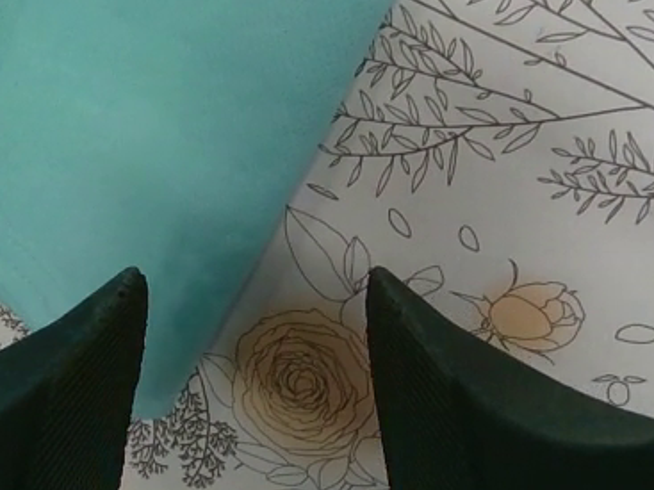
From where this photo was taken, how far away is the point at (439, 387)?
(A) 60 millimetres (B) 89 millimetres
(B) 89 millimetres
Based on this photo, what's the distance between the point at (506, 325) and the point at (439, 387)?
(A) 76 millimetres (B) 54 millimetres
(A) 76 millimetres
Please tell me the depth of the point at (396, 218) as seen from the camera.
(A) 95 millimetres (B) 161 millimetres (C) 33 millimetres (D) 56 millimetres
(B) 161 millimetres
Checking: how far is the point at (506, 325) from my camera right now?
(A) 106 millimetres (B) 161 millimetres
(B) 161 millimetres
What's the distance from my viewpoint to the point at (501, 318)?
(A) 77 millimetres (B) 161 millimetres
(B) 161 millimetres
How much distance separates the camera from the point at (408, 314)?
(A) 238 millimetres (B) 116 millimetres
(B) 116 millimetres
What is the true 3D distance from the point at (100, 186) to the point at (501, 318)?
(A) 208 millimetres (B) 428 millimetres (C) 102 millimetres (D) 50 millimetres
(C) 102 millimetres
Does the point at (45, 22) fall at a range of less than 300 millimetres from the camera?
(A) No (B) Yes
(B) Yes
